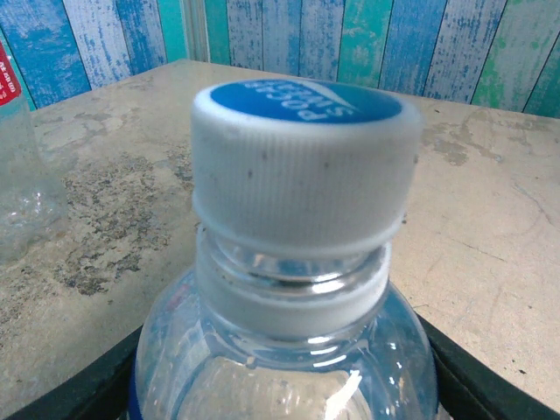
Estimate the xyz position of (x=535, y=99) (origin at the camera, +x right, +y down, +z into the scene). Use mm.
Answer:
(411, -180, 546)

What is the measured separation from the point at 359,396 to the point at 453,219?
26.9cm

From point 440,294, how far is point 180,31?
2.330 ft

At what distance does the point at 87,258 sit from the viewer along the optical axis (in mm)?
246

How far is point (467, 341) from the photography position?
20.1cm

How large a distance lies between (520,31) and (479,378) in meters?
0.627

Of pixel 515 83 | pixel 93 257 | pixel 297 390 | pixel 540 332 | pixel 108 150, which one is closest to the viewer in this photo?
pixel 297 390

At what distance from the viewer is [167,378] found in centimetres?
6.6

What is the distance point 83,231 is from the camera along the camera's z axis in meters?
0.270

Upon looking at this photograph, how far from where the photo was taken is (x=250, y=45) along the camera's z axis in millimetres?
702

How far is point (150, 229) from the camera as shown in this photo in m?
0.274

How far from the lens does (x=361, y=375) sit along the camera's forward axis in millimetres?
68

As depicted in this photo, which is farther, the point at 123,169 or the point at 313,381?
the point at 123,169

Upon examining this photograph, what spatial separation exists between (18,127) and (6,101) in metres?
0.028

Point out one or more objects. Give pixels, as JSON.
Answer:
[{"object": "blue label", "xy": [306, 101]}]

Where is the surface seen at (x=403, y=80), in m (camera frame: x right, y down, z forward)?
(0.221, -0.234, 0.613)

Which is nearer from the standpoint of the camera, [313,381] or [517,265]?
[313,381]

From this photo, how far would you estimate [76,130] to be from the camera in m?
0.418
